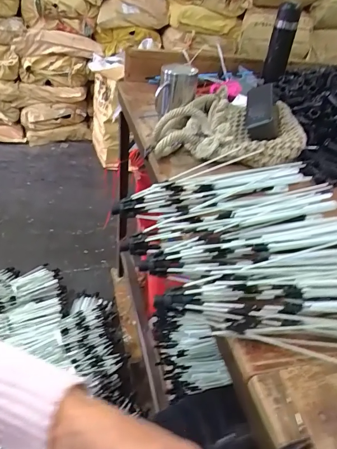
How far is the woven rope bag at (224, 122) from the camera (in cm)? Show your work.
Opposite edges: (155, 125), (306, 136)
Real size ≈ 30.6 cm
Apparent size = √((306 - 155)² + (136 - 125)²) = 151 px
Focal length ≈ 360 px
Depth = focal length · real size / apparent size = 360 · 30.6 / 151 = 73.0 cm
